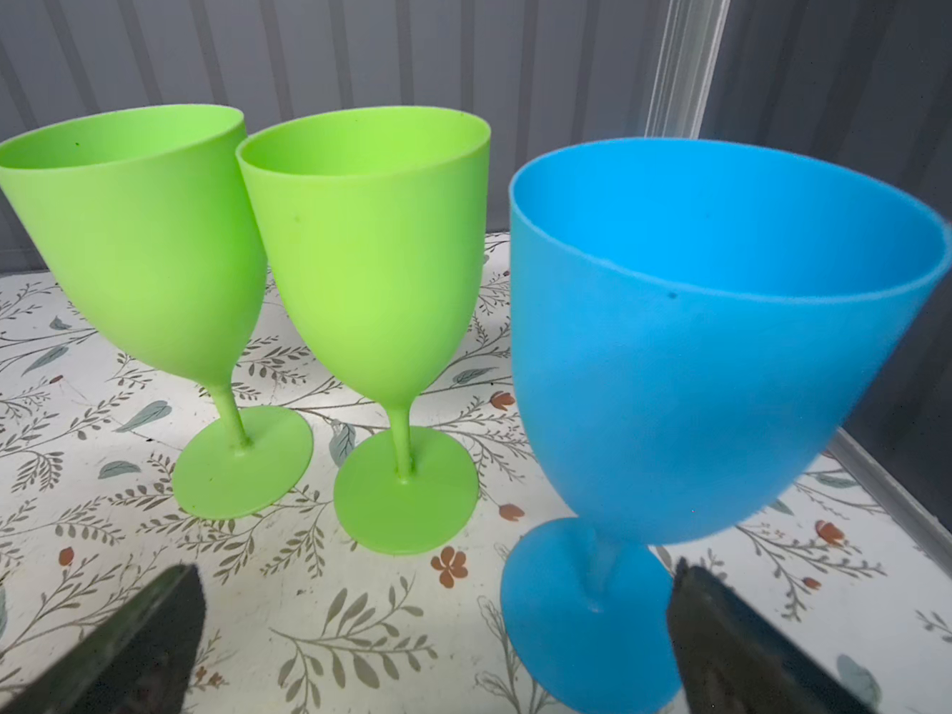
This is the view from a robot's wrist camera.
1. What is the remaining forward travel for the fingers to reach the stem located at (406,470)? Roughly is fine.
12 cm along the approach axis.
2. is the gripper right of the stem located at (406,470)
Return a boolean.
true
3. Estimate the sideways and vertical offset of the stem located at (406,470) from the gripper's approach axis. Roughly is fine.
The gripper should go 2 cm to the left and 8 cm down.
